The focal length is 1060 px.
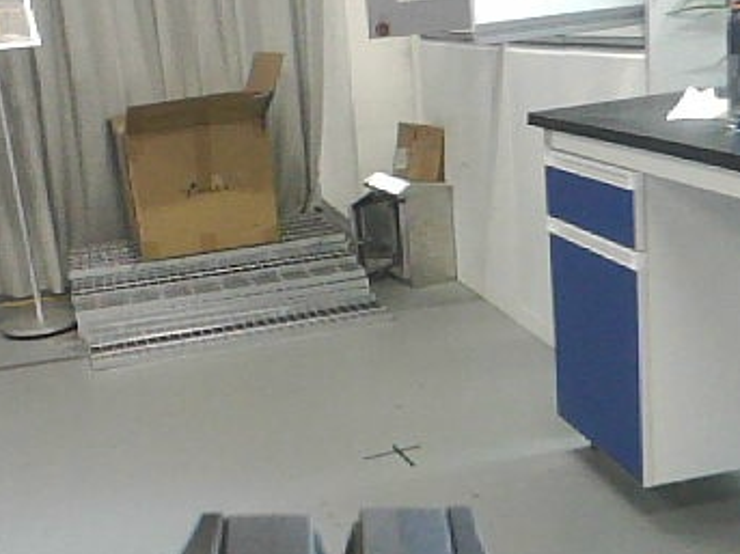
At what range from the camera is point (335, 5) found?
4108 mm

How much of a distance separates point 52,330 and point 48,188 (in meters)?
0.656

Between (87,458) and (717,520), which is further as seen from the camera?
(87,458)

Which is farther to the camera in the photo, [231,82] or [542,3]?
[231,82]

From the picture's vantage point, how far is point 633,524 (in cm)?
204.9

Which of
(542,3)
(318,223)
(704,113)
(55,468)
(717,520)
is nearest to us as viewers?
(704,113)

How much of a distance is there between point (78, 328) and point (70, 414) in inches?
21.17

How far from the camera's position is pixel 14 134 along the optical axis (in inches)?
154.63

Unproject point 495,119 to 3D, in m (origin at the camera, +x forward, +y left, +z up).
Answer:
(3.307, -0.383, 0.483)

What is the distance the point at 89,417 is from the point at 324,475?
813mm

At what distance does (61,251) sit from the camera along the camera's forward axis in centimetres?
405.9

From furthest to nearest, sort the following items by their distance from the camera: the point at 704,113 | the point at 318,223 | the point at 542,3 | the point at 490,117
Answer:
the point at 318,223 → the point at 490,117 → the point at 542,3 → the point at 704,113

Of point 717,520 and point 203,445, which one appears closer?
point 717,520

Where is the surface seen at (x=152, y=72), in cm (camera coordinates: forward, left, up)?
(408.8, 83.4, 78.5)

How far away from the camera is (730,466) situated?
6.689 ft

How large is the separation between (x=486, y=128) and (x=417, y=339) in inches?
27.80

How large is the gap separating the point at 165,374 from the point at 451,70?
1415 millimetres

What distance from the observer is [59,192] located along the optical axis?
4.068m

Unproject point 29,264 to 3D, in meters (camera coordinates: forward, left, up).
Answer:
(3.892, 1.254, 0.048)

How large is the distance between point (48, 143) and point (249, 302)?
44.12 inches

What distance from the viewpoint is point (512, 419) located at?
260.6cm

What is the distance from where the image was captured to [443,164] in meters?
3.846

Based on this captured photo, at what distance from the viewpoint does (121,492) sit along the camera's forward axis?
237.0cm
